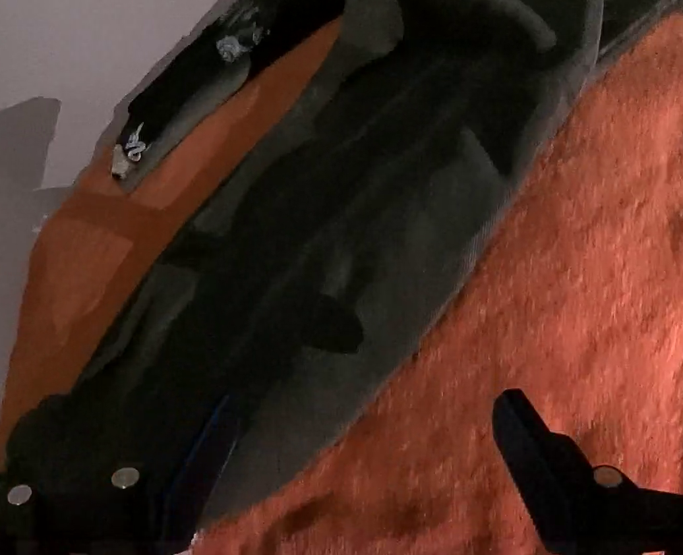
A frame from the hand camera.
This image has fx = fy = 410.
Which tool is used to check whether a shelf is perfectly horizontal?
A spirit level
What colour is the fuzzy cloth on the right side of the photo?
The fuzzy cloth is reddish orange.
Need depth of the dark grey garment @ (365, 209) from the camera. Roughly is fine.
21 centimetres
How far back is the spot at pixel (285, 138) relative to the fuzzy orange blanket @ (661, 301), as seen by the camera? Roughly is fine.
19 centimetres
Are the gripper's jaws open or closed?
The gripper's jaws are open.
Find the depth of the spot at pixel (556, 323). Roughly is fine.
14 centimetres
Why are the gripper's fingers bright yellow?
They aren't yellow; they're black.
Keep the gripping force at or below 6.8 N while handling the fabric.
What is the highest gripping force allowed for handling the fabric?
The highest gripping force allowed is 6.8 N.
